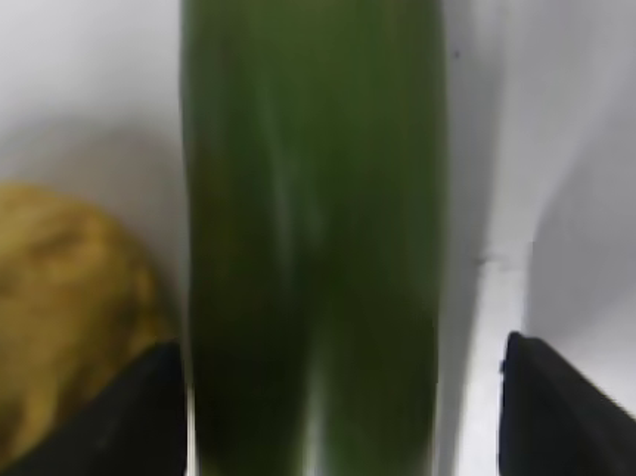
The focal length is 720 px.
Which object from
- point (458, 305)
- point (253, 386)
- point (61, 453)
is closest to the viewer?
point (61, 453)

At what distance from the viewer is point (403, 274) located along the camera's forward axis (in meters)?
0.10

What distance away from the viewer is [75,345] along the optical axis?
112 millimetres

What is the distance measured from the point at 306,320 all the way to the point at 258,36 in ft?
0.13

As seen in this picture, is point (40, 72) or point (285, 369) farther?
point (40, 72)

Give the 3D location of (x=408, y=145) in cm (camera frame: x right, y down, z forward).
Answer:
(1.2, -1.3, 9.9)

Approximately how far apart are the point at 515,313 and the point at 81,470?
7.7cm

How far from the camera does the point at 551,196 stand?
0.390 ft

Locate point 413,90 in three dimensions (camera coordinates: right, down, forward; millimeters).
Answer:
(13, -20, 99)

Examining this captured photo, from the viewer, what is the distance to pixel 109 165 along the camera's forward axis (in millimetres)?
144

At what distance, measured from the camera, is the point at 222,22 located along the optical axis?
9.9 cm

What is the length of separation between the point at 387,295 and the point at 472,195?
32mm

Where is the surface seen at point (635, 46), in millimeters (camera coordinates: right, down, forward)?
(48, -29, 109)

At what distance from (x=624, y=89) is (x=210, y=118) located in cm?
6.3

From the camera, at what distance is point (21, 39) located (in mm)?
142

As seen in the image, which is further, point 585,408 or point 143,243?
point 143,243

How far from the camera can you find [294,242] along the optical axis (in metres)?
0.10

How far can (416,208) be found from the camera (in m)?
0.10

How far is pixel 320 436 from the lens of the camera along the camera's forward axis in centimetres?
10.3

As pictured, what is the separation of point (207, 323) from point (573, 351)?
0.209 feet

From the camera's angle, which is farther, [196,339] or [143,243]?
[143,243]

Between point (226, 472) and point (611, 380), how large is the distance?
67mm

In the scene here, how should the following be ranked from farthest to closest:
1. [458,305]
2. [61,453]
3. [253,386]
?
[458,305], [253,386], [61,453]
